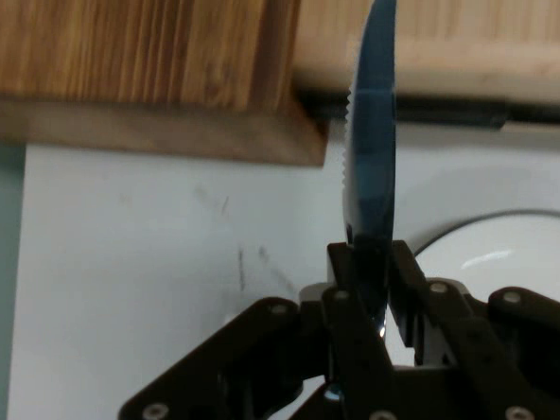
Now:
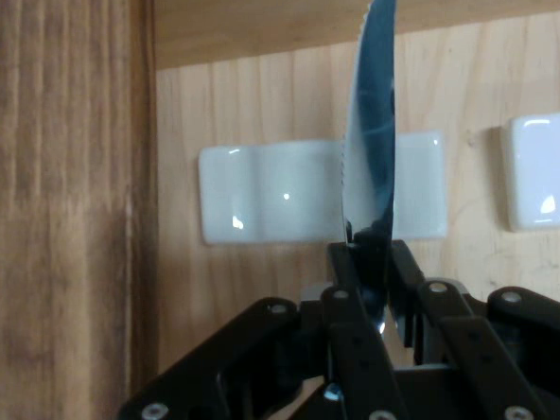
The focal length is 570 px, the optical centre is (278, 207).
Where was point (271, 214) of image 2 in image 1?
out of view
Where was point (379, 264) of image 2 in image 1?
moved
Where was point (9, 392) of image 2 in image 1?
out of view
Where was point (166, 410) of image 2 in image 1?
on the gripper
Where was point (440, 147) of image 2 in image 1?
out of view
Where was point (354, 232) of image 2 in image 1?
moved
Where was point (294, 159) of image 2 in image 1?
out of view
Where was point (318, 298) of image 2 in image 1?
on the gripper
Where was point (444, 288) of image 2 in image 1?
on the gripper
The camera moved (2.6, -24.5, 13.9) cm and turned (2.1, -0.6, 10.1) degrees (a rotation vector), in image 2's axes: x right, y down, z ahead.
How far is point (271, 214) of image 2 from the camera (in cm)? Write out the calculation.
Match in image 1: out of view, so can't triangulate
Estimated depth ≈ 23.9 cm
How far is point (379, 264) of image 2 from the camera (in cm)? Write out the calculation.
Match in image 1: it moved, so can't triangulate
Estimated depth ≈ 17.8 cm
